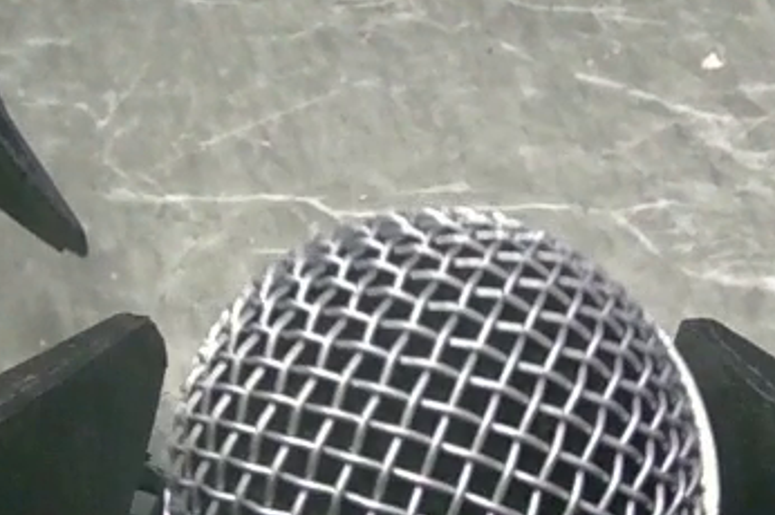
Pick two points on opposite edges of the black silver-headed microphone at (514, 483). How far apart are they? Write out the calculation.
Physical size ≈ 6.1 cm
Edges: (169, 483), (715, 483)
Apparent size = 715 - 169 = 546 px
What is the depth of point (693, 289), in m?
0.437
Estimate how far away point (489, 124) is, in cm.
49.2
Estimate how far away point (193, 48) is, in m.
0.538
